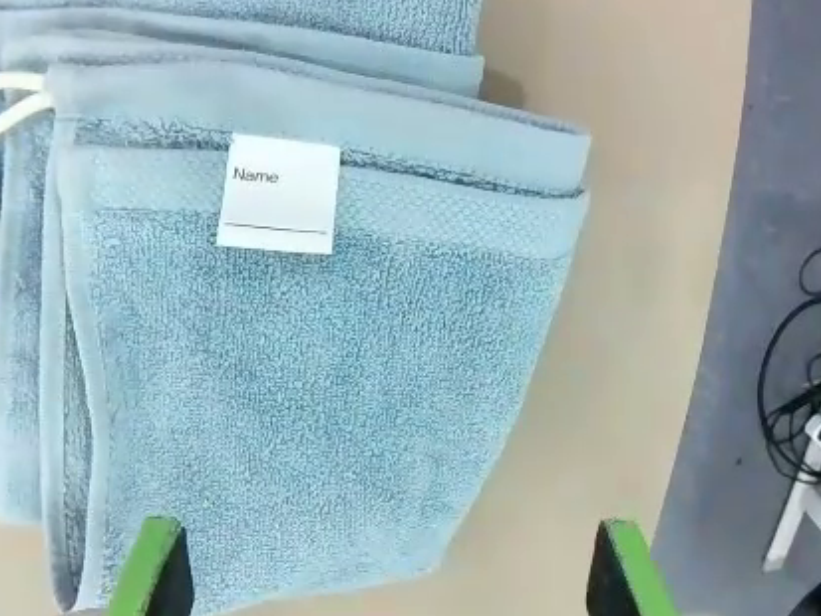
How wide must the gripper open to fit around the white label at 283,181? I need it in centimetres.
3.1 cm
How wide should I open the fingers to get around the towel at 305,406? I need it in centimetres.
15.9 cm
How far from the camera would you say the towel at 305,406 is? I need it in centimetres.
22.9 cm
